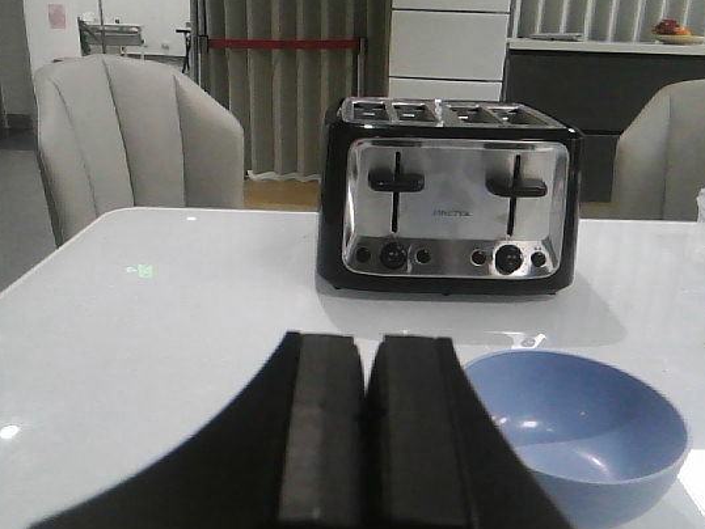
Can you measure point (x=250, y=392) to point (x=645, y=194)? I need it in cm. A rough figure will do.
173

What's nearer the camera in this picture, point (x=363, y=169) or point (x=250, y=392)?
point (x=250, y=392)

What's the range from the camera to the blue bowl at (x=578, y=428)? I need it in cm. A rough figure will do.
43

I need to know which is nearer the camera, point (x=556, y=168) or point (x=205, y=245).
point (x=556, y=168)

How far back from the lens is point (x=645, y=194)? I need it in cm. A rough figure will do.
163

Checking: how far is point (x=265, y=304) from my camera right now? I need it in cm. A rough figure will do.
63

Give me the depth of point (x=71, y=288). I need it in cm. A rough figure will do.
66

Kindly provide the distance between the blue bowl at (x=578, y=428) and point (x=265, y=304). I need it in cm. A rough figure will do.
32

